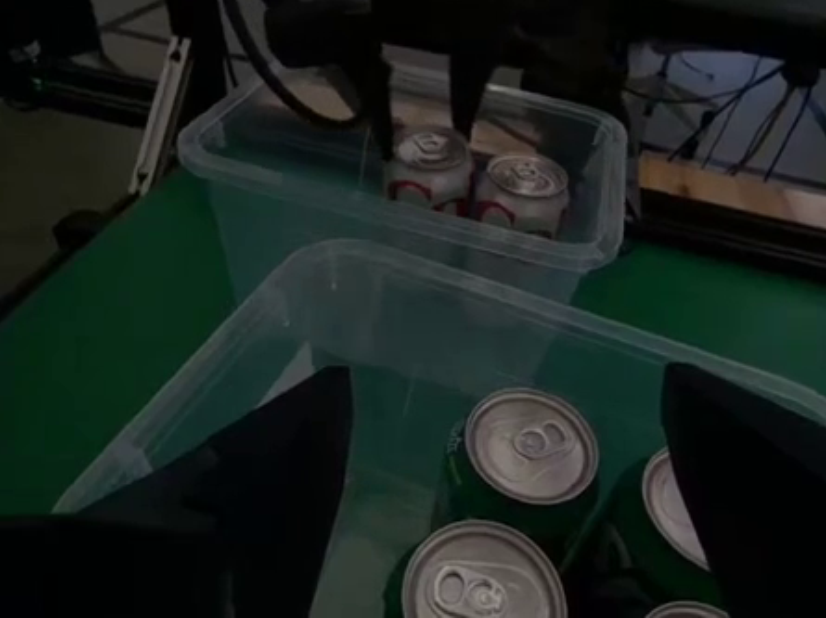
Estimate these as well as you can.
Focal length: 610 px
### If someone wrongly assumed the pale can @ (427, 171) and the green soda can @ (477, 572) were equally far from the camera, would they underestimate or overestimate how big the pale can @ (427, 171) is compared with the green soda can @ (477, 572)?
Underestimate.

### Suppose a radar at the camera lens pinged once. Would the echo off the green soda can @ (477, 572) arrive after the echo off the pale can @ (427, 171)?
No.

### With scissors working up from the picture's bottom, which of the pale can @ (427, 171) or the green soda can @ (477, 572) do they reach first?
The green soda can.

